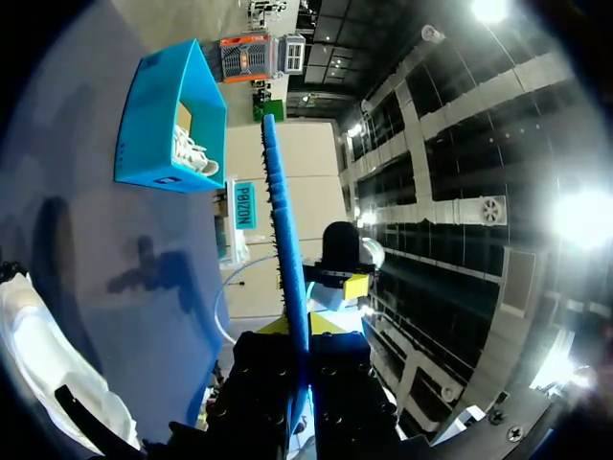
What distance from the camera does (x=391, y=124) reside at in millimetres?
5361

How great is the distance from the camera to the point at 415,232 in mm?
5049

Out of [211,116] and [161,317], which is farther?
[211,116]

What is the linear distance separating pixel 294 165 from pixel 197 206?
6.150 ft

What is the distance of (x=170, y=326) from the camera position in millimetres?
400

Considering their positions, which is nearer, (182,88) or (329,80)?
(182,88)

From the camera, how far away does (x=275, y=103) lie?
6.45 metres

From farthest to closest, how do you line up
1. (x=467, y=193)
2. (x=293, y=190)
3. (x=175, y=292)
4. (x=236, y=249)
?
(x=467, y=193) → (x=293, y=190) → (x=236, y=249) → (x=175, y=292)

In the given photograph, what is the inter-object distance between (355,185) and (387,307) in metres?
4.72

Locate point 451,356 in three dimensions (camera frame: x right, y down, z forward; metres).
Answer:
(3.682, 3.060, 3.371)

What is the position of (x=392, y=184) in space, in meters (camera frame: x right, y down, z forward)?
(2.755, -1.588, 5.831)

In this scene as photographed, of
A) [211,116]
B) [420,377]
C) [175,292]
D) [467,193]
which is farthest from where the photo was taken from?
[420,377]

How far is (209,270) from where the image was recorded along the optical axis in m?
0.78

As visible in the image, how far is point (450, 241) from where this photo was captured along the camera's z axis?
12.731 feet

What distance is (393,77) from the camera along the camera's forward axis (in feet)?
14.98

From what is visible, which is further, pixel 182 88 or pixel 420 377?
pixel 420 377

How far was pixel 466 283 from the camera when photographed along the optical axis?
132.43 inches

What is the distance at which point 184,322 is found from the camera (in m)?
0.48

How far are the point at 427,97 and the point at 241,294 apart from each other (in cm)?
597.6

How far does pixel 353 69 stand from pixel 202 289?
8449 millimetres

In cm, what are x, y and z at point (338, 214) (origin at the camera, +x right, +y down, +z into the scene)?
(40.8, -25.0, 241.8)

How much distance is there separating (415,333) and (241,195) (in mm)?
5818

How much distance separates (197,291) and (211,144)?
51.3 cm
